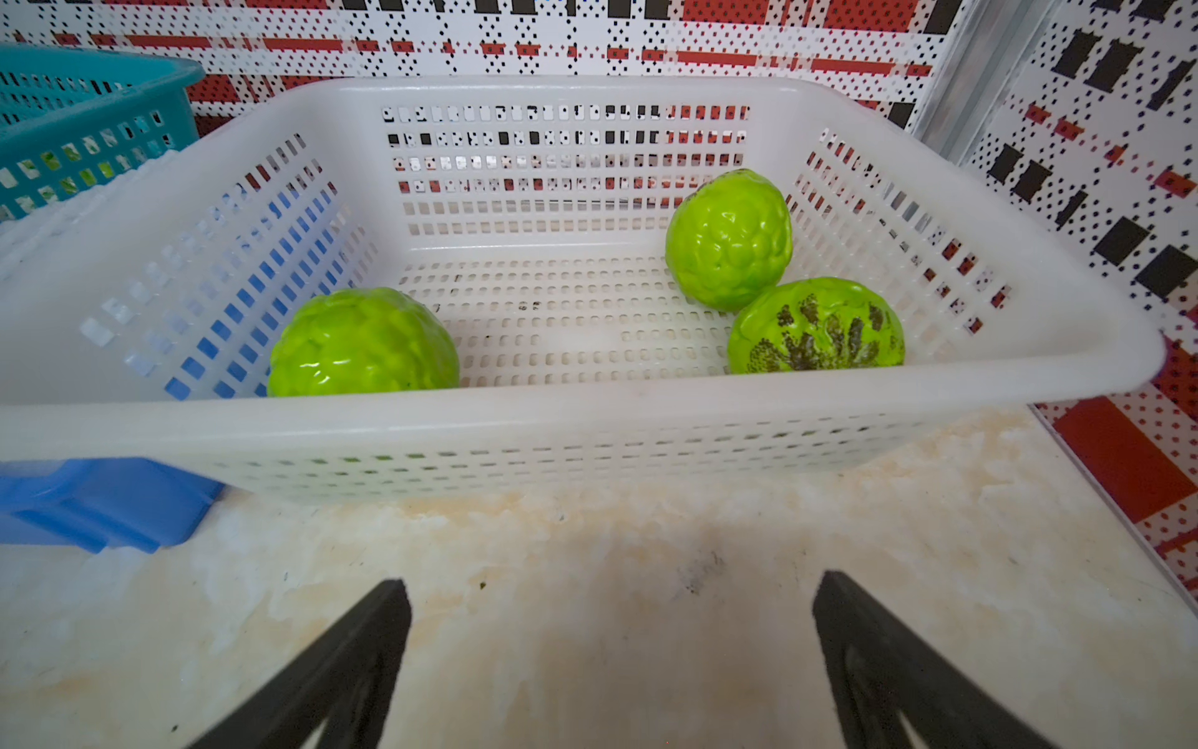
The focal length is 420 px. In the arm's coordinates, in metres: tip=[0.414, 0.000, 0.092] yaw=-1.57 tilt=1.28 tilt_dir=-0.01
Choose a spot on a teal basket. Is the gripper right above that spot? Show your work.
Teal basket: at (131, 118)
Where the gripper would land: (597, 695)
Gap right in the image ≈ -0.285 m
Gap up in the image ≈ 0.241 m
Image right, in the arm's axes = (cos(yaw), sin(yaw)) = (cos(-1.57), sin(-1.57)) = (0.001, -1.000)
Image up, in the arm's axes = (-sin(yaw), cos(yaw)) = (1.000, 0.001)
Move = gap right · image right + gap up · image up = -0.285 · (0.001, -1.000) + 0.241 · (1.000, 0.001) = (0.241, 0.285) m
Target = tip + move = (0.414, 0.000) + (0.241, 0.285) = (0.655, 0.285) m
Distance to move = √(0.241² + 0.285²) = 0.373 m
Lined up (within 0.02 m)? 0.373 ≥ 0.02, so no
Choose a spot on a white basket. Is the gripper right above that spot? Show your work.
White basket: at (488, 196)
Where the gripper would land: (597, 695)
Gap right in the image ≈ -0.086 m
Gap up in the image ≈ 0.270 m
Image right, in the arm's axes = (cos(yaw), sin(yaw)) = (cos(-1.57), sin(-1.57)) = (0.001, -1.000)
Image up, in the arm's axes = (-sin(yaw), cos(yaw)) = (1.000, 0.001)
Move = gap right · image right + gap up · image up = -0.086 · (0.001, -1.000) + 0.270 · (1.000, 0.001) = (0.270, 0.086) m
Target = tip + move = (0.414, 0.000) + (0.270, 0.086) = (0.684, 0.086) m
Distance to move = √(0.270² + 0.086²) = 0.283 m
Lined up (within 0.02 m)? 0.283 ≥ 0.02, so no
